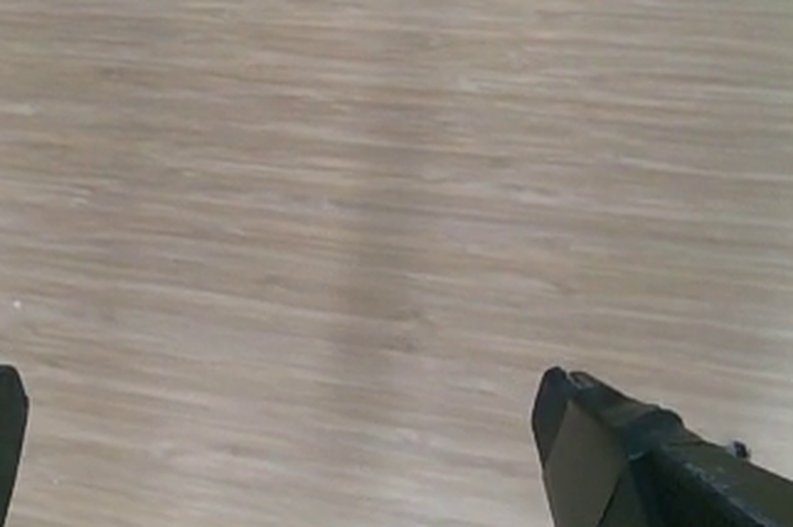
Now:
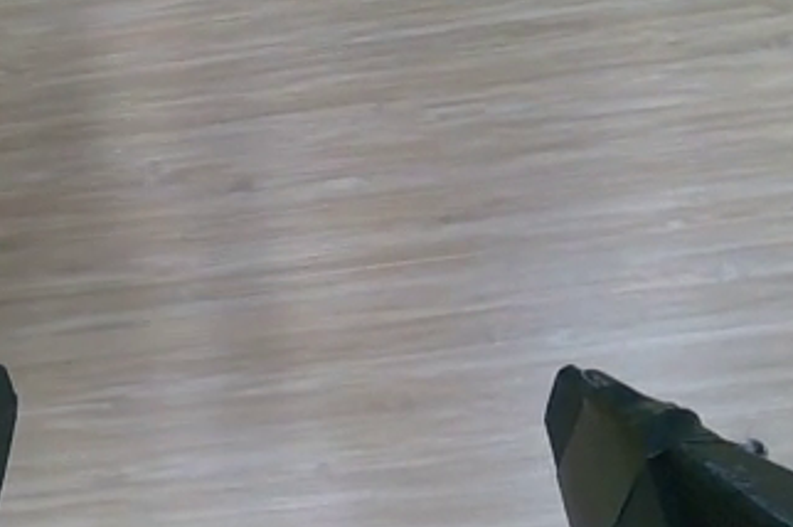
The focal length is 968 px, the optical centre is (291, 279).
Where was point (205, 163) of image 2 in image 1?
[760, 448]
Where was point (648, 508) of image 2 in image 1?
on the gripper
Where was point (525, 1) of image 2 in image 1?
out of view
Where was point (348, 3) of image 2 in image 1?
out of view
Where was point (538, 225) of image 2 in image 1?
out of view
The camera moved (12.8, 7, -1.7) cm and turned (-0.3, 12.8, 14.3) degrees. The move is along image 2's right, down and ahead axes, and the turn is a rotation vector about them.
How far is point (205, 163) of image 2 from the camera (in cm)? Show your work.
Match in image 1: (760, 448)
Lens distortion: small
Without the rotation = (760, 448) rotated by (0.3, -12.8, -14.3) degrees = (541, 344)
Parallax in x = 541 - 205 = 336 px
Pixels from centre = 541 - 291 = 250 px
Depth = (focal length × move right - pixels from centre × move ahead) / parallax = (968 × 12.8 - 250 × (-1.7)) / 336 = (12390.4 - (-425)) / 336 = 12815.4 / 336 = 38.1 cm
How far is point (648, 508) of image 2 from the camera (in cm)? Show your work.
Match in image 1: it moves with the camera, so can't triangulate
Depth by eye ≈ 11.4 cm
